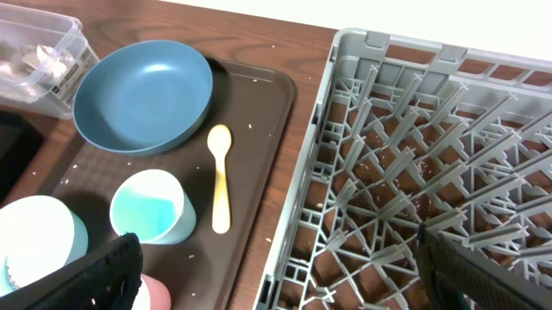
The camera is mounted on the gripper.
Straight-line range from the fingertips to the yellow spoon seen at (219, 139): 12.9 in.
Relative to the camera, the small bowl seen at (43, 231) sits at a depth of 13.7 in.
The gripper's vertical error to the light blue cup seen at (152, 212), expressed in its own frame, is 5.0 in down.
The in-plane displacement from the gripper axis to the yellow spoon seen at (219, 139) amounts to 3.2 in left and 3.1 in down.
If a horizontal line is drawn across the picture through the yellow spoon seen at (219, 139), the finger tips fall below it.
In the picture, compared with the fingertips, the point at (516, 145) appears higher.
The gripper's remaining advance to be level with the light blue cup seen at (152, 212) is 7.7 in.
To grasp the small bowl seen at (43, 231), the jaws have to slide left.
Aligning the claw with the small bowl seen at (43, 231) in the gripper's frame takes 11.4 in left and 6.4 in down.
